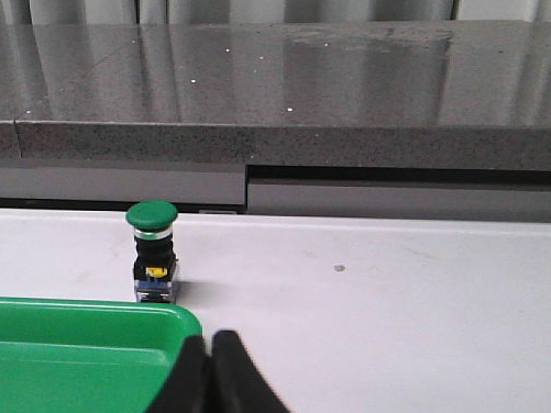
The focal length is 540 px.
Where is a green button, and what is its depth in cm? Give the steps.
Location: (151, 216)
Edge pixels: (127, 215), (176, 215)
Apparent size = 176 − 127 = 49 px
Real size ≈ 3.6 cm
Depth = focal length × real size ÷ apparent size = 540 × 3.6 ÷ 49 = 39.7 cm
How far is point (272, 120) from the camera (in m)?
0.509
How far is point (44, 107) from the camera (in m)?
0.560
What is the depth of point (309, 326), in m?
0.396
